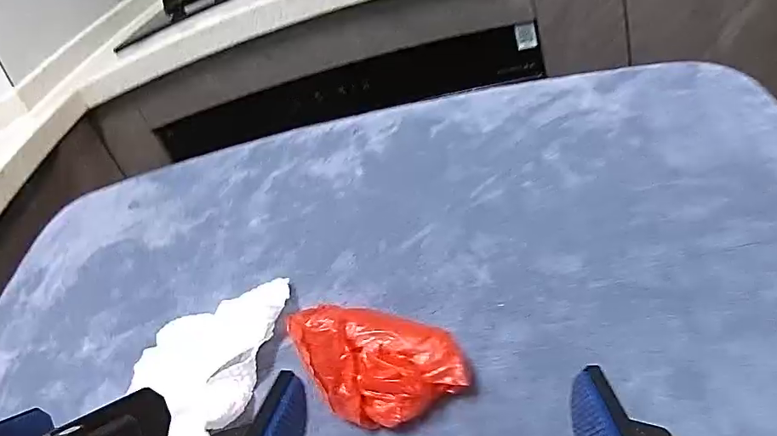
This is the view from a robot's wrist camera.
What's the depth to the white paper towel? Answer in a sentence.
The camera sees the white paper towel at a depth of 23.9 cm.
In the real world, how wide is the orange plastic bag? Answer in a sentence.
The physical width of the orange plastic bag comes out to 5.0 cm.
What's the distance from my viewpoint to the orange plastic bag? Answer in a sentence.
The estimated depth of the orange plastic bag from the camera is 19.7 cm.
